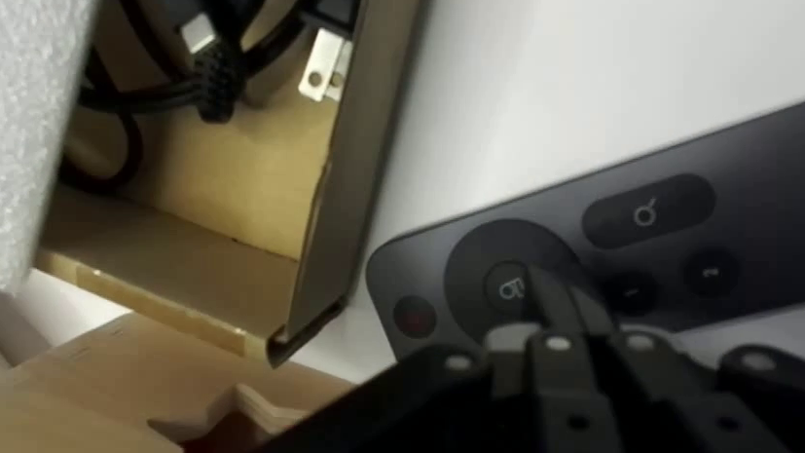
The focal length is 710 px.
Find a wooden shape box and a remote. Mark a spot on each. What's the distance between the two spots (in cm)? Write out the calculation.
Wooden shape box: pixel (116, 426), depth ≈ 18.2 cm
Remote: pixel (799, 211), depth ≈ 17.2 cm
Difference in the image plane ≈ 17.8 cm
Depth difference = 18.2 - 17.2 = 1.0 cm
Distance = √(difference in the image plane² + depth difference²) = √(17.8² + 1.0²) = 17.8 cm
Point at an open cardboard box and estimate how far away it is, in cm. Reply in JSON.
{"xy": [371, 103], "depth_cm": 18.0}
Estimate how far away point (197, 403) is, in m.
0.199
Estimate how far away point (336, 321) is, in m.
0.224
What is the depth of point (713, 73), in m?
0.176
